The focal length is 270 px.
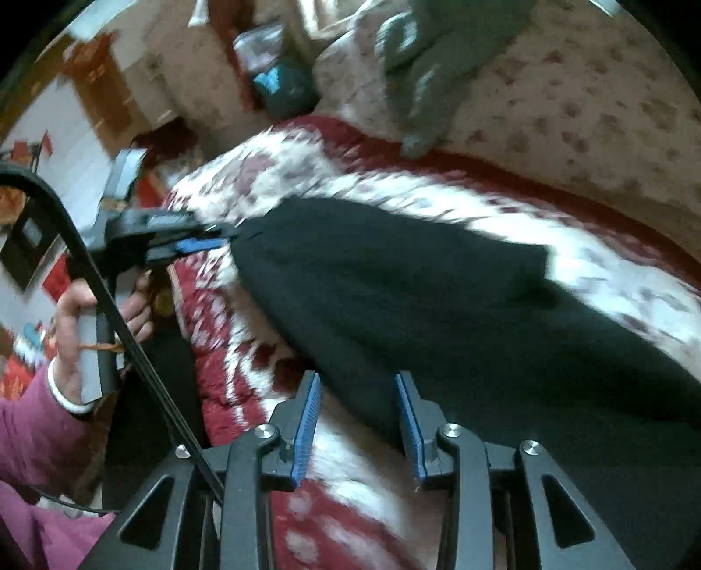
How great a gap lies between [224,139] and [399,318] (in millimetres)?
1599

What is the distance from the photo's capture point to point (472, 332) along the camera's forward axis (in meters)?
0.134

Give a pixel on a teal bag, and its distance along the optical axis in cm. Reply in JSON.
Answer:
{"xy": [281, 88], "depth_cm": 72.4}

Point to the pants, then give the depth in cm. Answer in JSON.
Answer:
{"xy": [416, 285], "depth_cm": 16.4}

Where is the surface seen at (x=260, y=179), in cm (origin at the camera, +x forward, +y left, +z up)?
(47.3, 18.5, 26.5)

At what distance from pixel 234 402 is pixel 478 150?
0.479 m

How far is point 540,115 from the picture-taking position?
0.790 ft

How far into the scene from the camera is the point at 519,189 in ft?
0.935

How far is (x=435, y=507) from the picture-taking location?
0.100m

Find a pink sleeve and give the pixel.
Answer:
[31,439]

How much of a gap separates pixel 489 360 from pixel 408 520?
9.0 centimetres

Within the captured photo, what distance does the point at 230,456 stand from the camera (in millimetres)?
64

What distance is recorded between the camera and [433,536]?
0.294 feet

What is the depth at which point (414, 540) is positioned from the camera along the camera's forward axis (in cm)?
9.1

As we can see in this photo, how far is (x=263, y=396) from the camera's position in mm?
181

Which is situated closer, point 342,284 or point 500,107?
point 342,284

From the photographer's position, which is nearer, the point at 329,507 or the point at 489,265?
the point at 329,507

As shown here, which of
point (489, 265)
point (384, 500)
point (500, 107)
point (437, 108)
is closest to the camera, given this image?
point (384, 500)

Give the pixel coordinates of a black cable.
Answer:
(114, 307)

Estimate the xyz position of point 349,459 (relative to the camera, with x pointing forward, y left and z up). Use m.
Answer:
(0.130, 0.002, -0.080)

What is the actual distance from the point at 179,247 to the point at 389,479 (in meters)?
0.284
